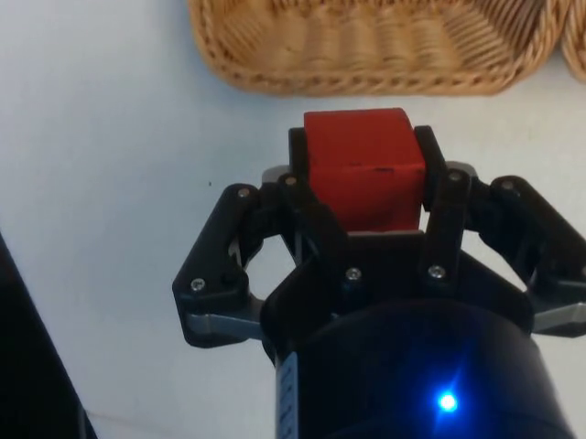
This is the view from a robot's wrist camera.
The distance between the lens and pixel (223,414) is 61.6 centimetres.
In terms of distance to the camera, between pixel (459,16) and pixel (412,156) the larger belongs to pixel (459,16).
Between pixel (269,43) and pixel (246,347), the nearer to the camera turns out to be pixel (269,43).
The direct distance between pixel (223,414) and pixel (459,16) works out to 46.7 centimetres.
